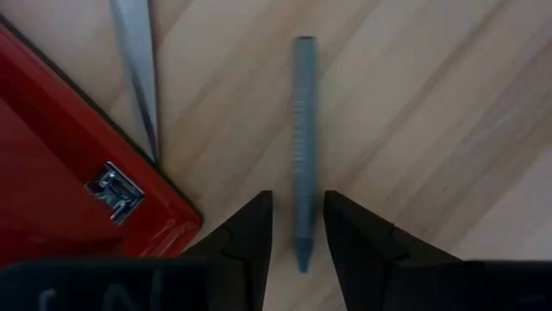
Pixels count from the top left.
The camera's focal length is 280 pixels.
For the scissor blade to get to the grey crayon, it must be dragged across the image to the right.
Vertical direction in the photo, the grey crayon to the scissor blade: up.
